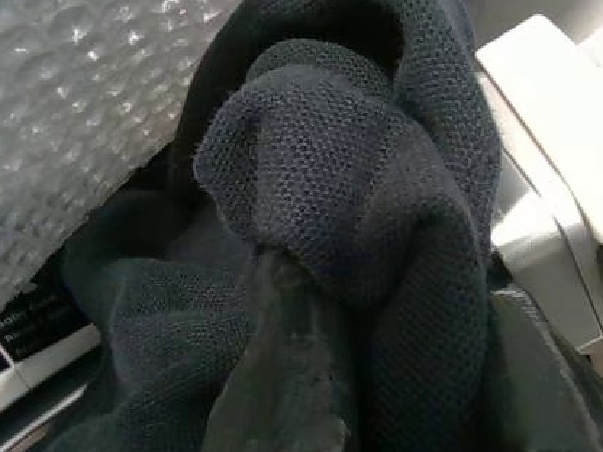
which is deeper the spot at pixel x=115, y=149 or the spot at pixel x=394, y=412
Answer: the spot at pixel x=115, y=149
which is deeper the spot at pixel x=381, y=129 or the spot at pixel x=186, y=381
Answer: the spot at pixel x=186, y=381
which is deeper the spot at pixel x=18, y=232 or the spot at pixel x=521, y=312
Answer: the spot at pixel x=18, y=232
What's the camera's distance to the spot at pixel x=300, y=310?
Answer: 6.9 centimeters
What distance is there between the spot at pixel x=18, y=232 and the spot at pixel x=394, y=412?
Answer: 10.9 centimeters
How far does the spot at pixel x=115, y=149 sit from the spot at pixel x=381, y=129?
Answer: 9.6 centimeters
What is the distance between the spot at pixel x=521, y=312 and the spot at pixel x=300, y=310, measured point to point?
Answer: 2.6 centimeters
